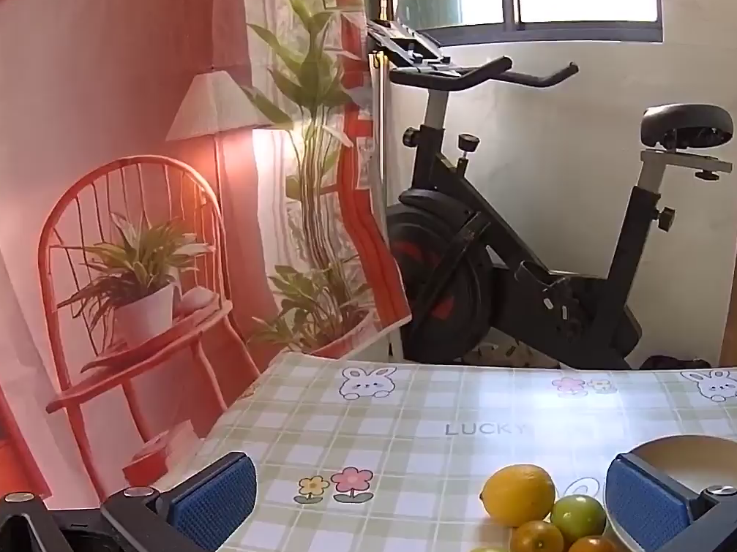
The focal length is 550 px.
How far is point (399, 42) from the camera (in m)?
1.24
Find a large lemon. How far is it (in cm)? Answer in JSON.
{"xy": [519, 493], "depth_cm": 42.1}
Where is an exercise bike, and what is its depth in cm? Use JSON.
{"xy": [470, 273], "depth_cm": 137.6}
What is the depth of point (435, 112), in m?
1.28
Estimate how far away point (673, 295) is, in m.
1.44
